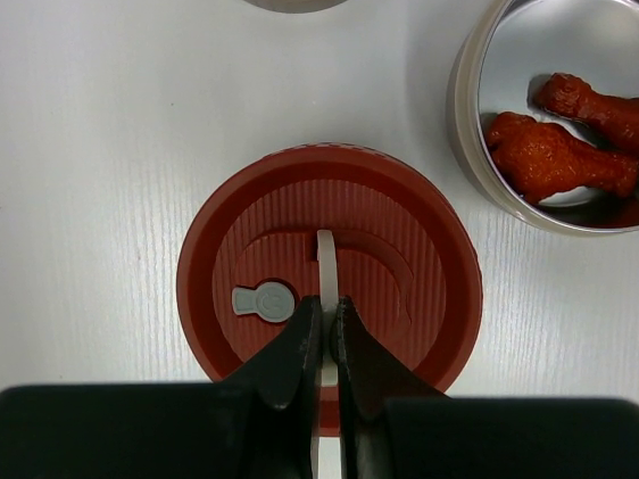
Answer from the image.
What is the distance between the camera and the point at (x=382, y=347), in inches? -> 3.8
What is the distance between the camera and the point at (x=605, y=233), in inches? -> 6.7
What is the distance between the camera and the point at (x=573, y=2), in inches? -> 7.7
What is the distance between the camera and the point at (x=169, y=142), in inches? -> 9.3
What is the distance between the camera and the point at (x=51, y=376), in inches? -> 10.6
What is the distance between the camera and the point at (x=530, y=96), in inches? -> 8.2
